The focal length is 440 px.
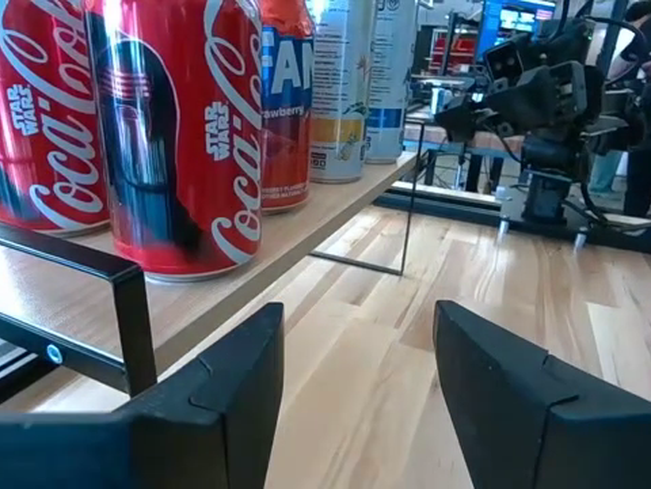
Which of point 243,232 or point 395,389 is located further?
point 395,389

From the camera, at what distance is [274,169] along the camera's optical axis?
0.26 m

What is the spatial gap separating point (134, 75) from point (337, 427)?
0.849ft

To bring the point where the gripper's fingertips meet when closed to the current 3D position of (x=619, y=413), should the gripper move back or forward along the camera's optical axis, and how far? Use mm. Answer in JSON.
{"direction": "back", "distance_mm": 56}

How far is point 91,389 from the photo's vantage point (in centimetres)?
33.0

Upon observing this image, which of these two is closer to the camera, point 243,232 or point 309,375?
point 243,232

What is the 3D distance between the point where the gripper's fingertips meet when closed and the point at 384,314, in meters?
0.35

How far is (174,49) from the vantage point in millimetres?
148

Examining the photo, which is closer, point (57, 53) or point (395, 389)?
point (57, 53)

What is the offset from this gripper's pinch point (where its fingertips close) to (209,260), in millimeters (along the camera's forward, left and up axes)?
(72, 57, 13)

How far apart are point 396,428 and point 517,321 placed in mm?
210

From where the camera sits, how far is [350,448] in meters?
0.29

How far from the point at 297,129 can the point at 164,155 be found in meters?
0.11

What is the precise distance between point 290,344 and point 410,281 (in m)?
0.19

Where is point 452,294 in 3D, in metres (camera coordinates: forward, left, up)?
(0.500, -0.144, -0.056)

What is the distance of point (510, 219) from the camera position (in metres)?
0.69

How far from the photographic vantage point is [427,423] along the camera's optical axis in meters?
0.32

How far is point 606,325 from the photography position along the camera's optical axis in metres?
0.45

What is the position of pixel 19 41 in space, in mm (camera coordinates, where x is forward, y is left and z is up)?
(180, 127, 84)

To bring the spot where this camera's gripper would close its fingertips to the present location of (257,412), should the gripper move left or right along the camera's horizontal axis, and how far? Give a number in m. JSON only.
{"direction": "left", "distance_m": 0.021}

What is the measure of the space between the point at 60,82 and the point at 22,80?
1.4cm

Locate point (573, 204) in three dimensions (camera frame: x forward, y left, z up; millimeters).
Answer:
(682, -384, 62)

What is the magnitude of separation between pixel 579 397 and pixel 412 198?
2.391ft

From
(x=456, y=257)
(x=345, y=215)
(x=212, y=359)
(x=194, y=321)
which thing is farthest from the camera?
(x=456, y=257)

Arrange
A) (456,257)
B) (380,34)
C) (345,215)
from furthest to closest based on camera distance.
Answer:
(456,257)
(380,34)
(345,215)

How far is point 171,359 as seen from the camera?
6.15 inches

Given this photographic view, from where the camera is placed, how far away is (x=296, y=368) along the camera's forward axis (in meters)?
0.37
